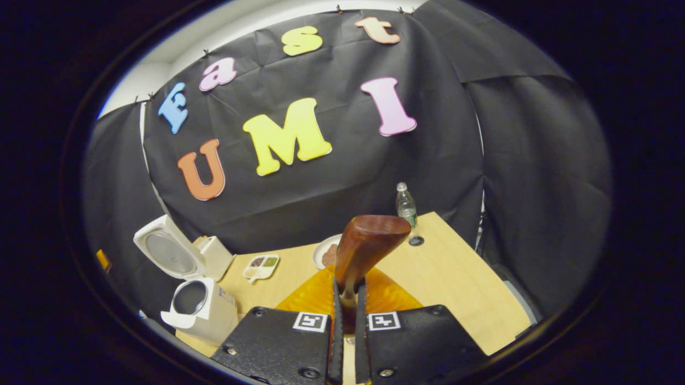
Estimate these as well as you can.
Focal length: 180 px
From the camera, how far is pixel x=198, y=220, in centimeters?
75.0 cm
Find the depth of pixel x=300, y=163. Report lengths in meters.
0.755 m
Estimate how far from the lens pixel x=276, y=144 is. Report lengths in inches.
28.7 in
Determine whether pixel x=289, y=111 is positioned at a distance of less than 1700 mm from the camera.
yes
